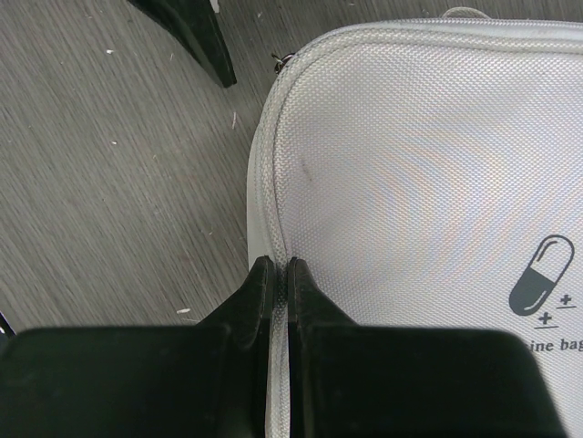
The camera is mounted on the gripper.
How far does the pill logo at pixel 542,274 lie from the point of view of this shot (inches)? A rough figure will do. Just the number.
7

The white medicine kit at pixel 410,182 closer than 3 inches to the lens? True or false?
false

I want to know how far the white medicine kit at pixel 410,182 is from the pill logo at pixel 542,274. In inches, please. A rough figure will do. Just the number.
3

